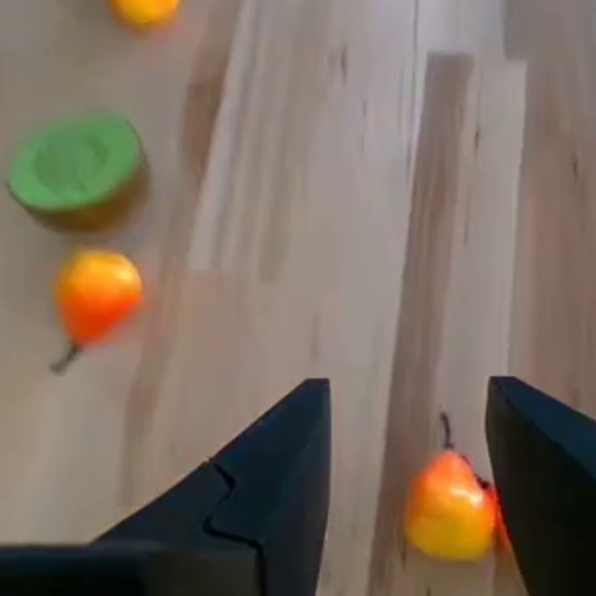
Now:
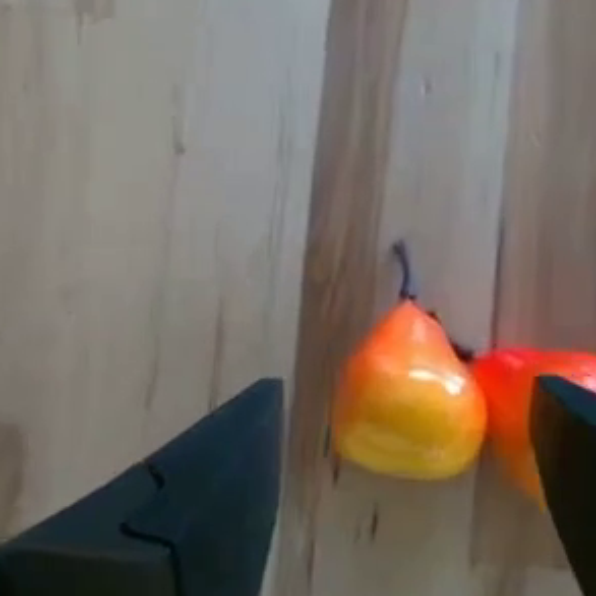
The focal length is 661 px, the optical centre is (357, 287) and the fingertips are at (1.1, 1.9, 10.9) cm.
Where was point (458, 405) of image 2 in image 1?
[479, 512]
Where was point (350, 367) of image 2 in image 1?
[414, 485]
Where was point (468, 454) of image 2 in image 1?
[486, 543]
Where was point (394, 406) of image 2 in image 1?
[440, 510]
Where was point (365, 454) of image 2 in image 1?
[423, 539]
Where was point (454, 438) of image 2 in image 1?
[477, 532]
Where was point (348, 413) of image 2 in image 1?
[412, 515]
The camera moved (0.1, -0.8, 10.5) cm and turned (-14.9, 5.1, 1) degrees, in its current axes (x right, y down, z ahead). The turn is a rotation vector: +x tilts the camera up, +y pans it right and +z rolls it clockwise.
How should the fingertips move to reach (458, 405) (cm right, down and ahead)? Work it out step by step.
In image 1: (479, 512)
Lens distortion: small
Corrected for the turn = (479, 512) rotated by (14.9, -5.1, -1) degrees = (416, 329)
Shift in y = 329 - 405 = -76 px
Pixels from centre = 329 - 287 = 42 px
Depth = (focal length × move down - pixels from centre × move ahead) / shift = (661 × (-0.8) - 42 × 10.5) / (-76) = (-528.8 - 441) / (-76) = -969.8 / (-76) = 12.8 cm
Right of the camera = (x - centre x) × depth / focal length = (458 - 357) × 12.8 / 661 = 2.0 cm
Down from the camera = (y - centre y) × depth / focal length = (405 - 287) × 12.8 / 661 = 2.3 cm
From the fingertips = (right, down, depth) - fingertips = (2.0, 2.3, 12.8) - (1.1, 1.9, 10.9) = (0.9, 0.4, 1.9) cm
Would the fingertips close on that exact spot? no
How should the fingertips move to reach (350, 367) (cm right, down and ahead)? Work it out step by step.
In image 1: (414, 485)
Lens distortion: small
Corrected for the turn = (414, 485) rotated by (14.9, -5.1, -1) degrees = (355, 307)
Shift in y = 307 - 367 = -60 px
Pixels from centre = 307 - 287 = 20 px
Depth = (focal length × move down - pixels from centre × move ahead) / shift = (661 × (-0.8) - 20 × 10.5) / (-60) = (-528.8 - 210) / (-60) = -738.8 / (-60) = 12.3 cm
Right of the camera = (x - centre x) × depth / focal length = (350 - 357) × 12.3 / 661 = -0.1 cm
Down from the camera = (y - centre y) × depth / focal length = (367 - 287) × 12.3 / 661 = 1.5 cm
From the fingertips = (right, down, depth) - fingertips = (-0.1, 1.5, 12.3) - (1.1, 1.9, 10.9) = (-1.2, -0.4, 1.4) cm
Would the fingertips close on that exact spot? maybe
